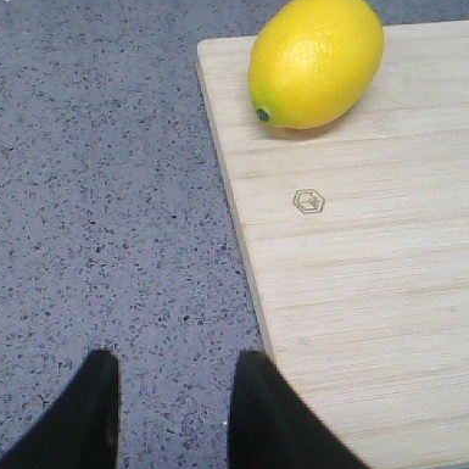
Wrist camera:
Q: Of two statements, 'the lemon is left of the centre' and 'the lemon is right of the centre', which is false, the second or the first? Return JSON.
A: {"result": "the first"}
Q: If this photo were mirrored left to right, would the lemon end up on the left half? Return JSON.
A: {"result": "yes"}
